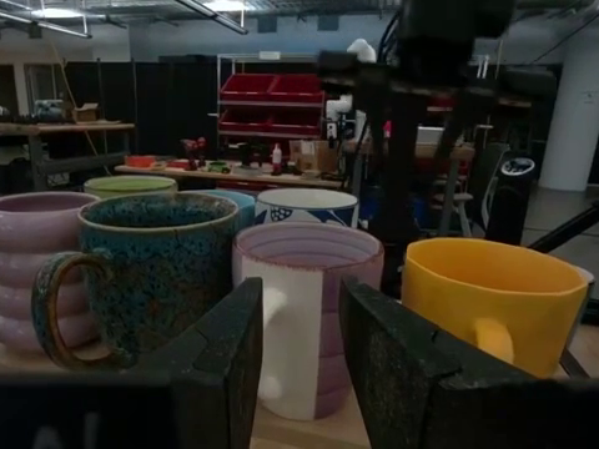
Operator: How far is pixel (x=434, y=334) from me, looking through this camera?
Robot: 7.4 cm.
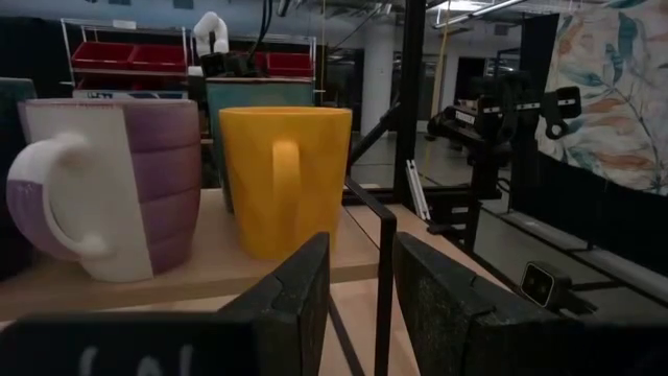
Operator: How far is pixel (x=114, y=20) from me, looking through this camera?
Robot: 421.1 cm.
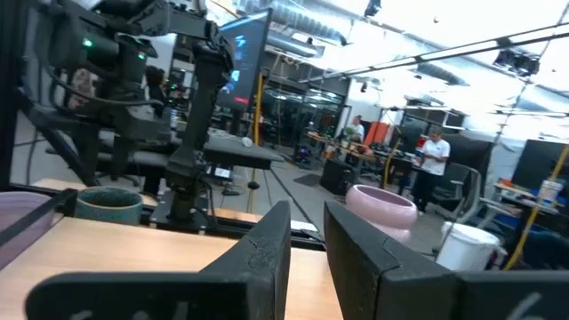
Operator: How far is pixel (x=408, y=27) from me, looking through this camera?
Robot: 390.7 cm.
